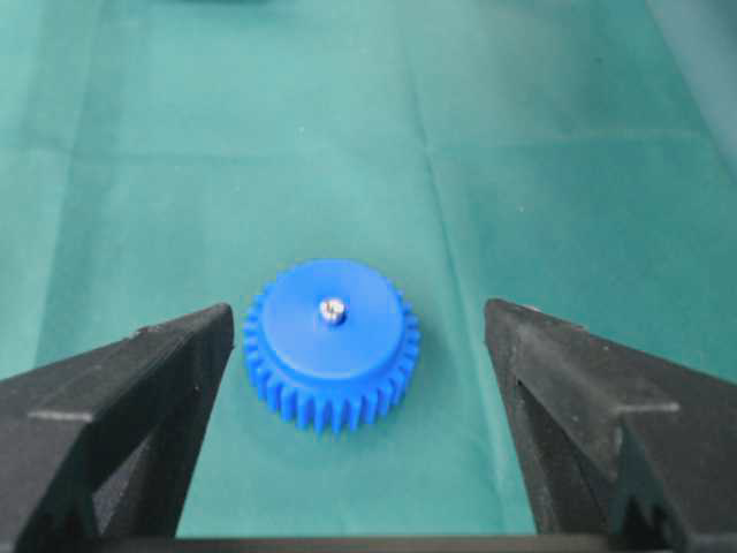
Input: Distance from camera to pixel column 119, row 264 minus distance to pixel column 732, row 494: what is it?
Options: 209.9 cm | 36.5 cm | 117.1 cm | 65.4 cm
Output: 36.5 cm
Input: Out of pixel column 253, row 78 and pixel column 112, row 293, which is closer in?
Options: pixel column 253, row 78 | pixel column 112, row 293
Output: pixel column 112, row 293
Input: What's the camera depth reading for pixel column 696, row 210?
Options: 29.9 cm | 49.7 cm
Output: 49.7 cm
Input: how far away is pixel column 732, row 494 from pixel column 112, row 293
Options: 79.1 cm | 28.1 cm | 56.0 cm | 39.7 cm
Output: 39.7 cm
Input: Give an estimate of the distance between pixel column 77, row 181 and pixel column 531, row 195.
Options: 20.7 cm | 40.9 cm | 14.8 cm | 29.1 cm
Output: 29.1 cm
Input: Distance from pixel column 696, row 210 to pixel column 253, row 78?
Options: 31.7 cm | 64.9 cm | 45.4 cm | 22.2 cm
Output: 31.7 cm
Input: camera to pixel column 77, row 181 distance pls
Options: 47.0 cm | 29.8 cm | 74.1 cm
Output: 47.0 cm
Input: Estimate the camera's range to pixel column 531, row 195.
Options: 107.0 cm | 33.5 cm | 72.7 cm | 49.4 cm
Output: 49.4 cm
